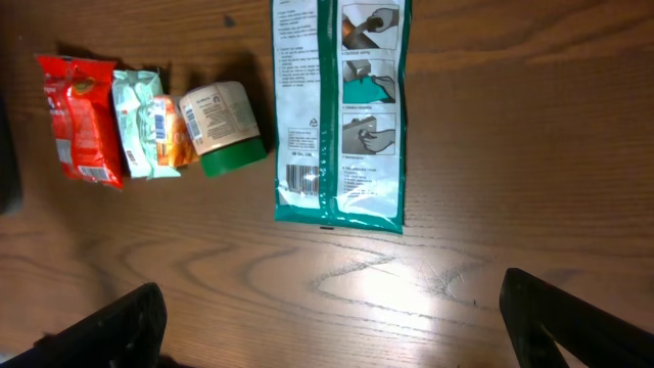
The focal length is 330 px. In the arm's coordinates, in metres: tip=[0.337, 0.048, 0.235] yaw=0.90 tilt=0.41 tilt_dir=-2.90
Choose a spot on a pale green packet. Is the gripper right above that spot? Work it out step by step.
Pale green packet: at (137, 87)
Spot straight below the gripper: (407, 175)
Gap right in the picture ≈ -0.304 m
Gap up in the picture ≈ 0.091 m
Picture right, in the arm's axes = (cos(yaw), sin(yaw)) = (cos(0.90), sin(0.90)) = (0.622, 0.783)
Picture up, in the arm's axes = (-sin(yaw), cos(yaw)) = (-0.783, 0.622)
Move = gap right × picture right + gap up × picture up = -0.304 × (0.622, 0.783) + 0.091 × (-0.783, 0.622) = (-0.260, -0.181) m
New position = tip + move = (0.337, 0.048) + (-0.260, -0.181) = (0.077, -0.133) m
Distance to move = √((-0.260)² + (-0.181)²) = 0.317 m
Lined up (within 0.02 m)? 0.317 ≥ 0.02, so no
